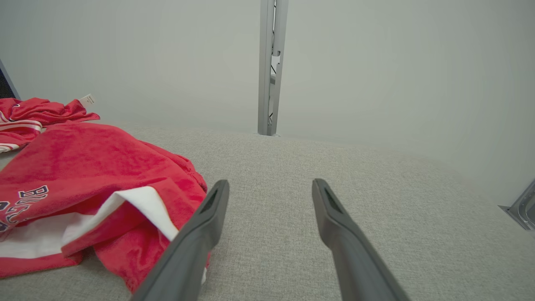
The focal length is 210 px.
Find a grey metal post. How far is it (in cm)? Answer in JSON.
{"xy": [269, 67], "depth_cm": 61.8}
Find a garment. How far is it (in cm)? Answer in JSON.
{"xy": [83, 159], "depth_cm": 19.9}
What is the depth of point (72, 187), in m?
0.172
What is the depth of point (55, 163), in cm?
19.3
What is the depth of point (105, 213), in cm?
14.3
